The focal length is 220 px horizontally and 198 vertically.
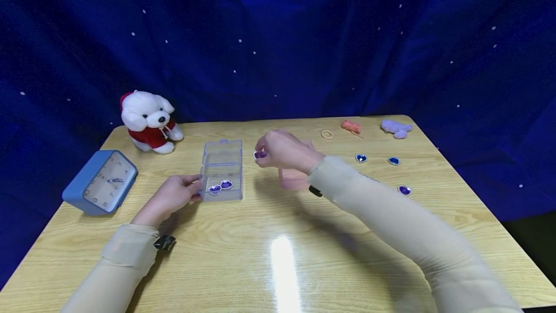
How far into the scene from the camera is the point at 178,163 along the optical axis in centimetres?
60.7

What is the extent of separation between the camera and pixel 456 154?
23.11 inches

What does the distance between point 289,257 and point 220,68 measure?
0.511 meters

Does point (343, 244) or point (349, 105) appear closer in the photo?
point (343, 244)

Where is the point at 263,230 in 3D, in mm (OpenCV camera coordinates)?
(-23, 174, 466)

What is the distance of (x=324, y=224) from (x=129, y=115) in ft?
1.705

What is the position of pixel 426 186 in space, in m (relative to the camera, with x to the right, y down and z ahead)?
(0.380, 0.082, 0.544)

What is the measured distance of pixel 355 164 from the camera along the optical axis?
0.595 meters

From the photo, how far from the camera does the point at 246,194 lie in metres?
0.535

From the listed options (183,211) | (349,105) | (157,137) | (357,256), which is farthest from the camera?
(349,105)

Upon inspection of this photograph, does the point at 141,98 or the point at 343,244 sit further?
the point at 141,98

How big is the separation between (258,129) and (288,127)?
0.096 metres

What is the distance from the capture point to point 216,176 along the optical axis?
571 millimetres

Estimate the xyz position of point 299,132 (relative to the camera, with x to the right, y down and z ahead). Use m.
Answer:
(0.078, -0.086, 0.685)

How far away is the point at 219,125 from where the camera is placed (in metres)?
0.719

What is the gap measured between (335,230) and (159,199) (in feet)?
1.167

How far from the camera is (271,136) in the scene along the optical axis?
0.395 m

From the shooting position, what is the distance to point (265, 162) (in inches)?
16.26

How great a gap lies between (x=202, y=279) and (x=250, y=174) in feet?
0.899

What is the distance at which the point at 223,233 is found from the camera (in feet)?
1.518

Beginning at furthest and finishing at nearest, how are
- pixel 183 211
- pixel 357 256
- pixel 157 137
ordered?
pixel 157 137 > pixel 183 211 > pixel 357 256

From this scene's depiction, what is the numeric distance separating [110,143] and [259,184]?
475 mm
